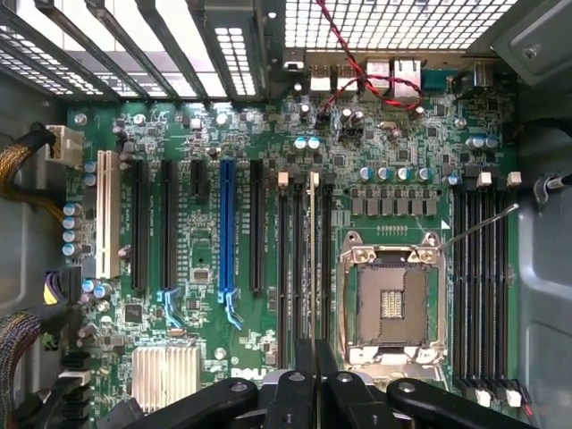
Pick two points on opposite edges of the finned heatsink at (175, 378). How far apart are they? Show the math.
Physical size ≈ 4.6 cm
Edge pixels: (132, 378), (199, 378)
Apparent size = 199 − 132 = 67 px
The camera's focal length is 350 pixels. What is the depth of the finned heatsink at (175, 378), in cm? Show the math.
Distance from the camera = focal length × physical size ÷ apparent size = 350 × 4.6 ÷ 67 = 24.0 cm
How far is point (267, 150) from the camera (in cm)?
25.0
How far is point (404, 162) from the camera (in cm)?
25.0
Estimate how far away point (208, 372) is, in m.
0.247
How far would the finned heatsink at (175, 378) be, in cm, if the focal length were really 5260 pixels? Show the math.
Distance from the camera = focal length × physical size ÷ apparent size = 5260 × 4.6 ÷ 67 = 361.1 cm
